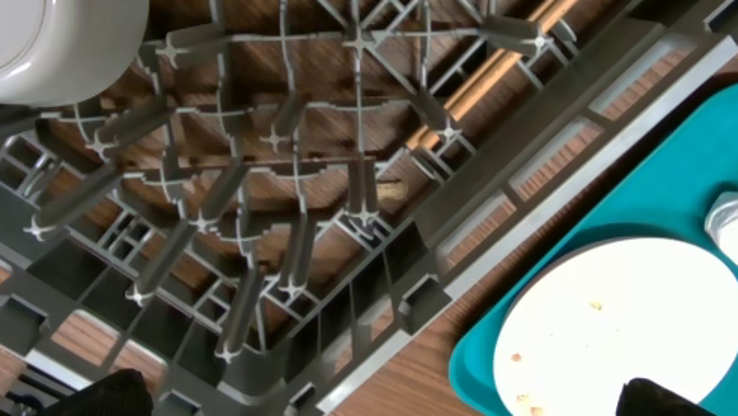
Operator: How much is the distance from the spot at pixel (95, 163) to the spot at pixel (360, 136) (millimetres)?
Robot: about 166 mm
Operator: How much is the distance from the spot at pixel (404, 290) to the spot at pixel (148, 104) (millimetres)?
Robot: about 168 mm
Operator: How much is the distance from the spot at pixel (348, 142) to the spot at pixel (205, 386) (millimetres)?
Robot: about 169 mm
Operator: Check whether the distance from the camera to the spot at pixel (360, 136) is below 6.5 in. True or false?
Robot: false
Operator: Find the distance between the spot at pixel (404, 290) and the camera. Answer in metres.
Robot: about 0.253 m
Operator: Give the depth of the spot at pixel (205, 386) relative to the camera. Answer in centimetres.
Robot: about 29.0 cm
